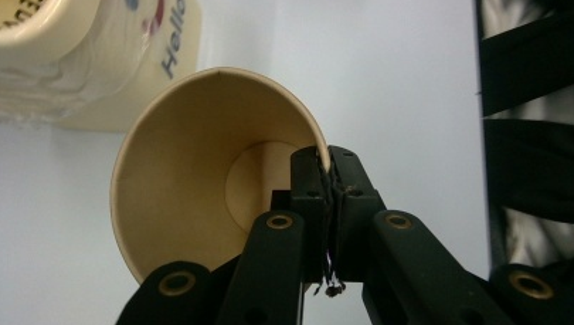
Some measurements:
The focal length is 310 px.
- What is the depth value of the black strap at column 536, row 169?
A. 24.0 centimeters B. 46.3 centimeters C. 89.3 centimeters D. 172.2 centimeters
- A
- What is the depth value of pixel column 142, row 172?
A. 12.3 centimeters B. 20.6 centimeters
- A
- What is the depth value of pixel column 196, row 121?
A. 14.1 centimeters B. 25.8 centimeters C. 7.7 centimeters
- A
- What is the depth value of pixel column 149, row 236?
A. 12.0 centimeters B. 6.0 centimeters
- A
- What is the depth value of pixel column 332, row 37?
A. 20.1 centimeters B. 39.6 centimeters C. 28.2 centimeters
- C
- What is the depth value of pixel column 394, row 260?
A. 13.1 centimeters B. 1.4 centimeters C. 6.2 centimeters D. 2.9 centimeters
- C
